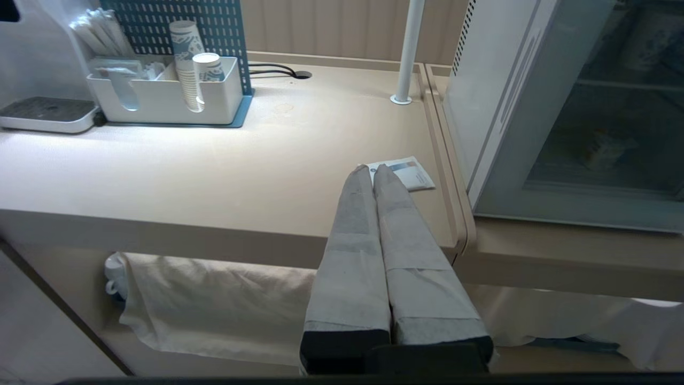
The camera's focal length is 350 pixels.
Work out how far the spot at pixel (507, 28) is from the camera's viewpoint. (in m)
It's about 0.486 m away.
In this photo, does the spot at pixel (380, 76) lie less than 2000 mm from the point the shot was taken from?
yes
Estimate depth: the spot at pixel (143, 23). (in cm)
Depth: 76.6 cm.
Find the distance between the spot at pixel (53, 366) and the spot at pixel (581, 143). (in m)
Best guess: 1.443 m.
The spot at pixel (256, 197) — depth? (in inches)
Estimated at 24.1 in.
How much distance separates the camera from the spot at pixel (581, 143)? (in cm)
I'd say 51.5 cm.
